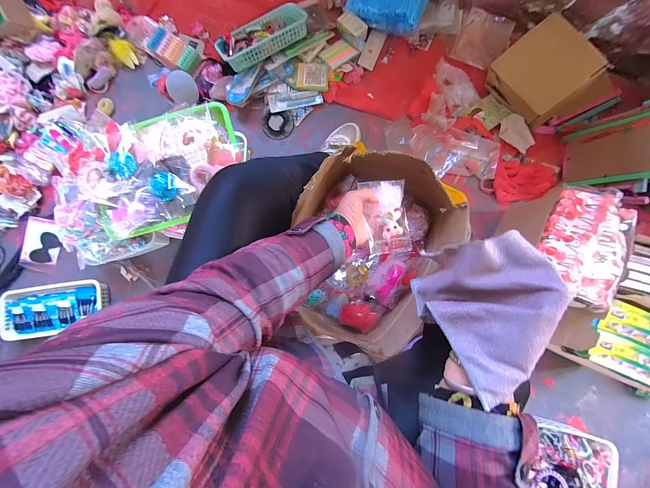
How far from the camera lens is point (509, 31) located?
81.7cm

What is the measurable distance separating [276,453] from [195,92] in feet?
3.027

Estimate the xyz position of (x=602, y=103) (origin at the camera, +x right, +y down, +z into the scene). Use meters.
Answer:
(0.830, -0.420, 0.817)

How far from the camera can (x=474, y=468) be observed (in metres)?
0.270

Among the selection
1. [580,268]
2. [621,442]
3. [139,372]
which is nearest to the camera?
[139,372]

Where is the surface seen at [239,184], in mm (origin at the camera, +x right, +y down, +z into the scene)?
(-118, -82, 379)

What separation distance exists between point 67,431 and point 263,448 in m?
0.094

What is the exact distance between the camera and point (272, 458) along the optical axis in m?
0.162

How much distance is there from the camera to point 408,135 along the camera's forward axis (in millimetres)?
821

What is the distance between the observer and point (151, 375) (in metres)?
0.136

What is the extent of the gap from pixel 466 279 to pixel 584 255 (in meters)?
0.438

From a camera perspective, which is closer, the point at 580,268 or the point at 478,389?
the point at 478,389

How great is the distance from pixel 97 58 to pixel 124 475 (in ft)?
3.575

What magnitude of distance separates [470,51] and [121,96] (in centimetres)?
108.4

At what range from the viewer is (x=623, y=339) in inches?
23.20

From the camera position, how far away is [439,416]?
12.00 inches

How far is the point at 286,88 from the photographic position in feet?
2.676

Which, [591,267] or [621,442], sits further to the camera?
[621,442]

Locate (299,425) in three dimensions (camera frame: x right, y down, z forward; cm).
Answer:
(-1.8, 13.0, 19.5)

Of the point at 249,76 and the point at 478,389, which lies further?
the point at 249,76

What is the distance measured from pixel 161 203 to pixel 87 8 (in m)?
0.799

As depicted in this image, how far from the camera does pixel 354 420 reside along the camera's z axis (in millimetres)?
236

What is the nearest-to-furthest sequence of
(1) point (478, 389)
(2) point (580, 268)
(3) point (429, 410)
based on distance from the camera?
(1) point (478, 389) → (3) point (429, 410) → (2) point (580, 268)
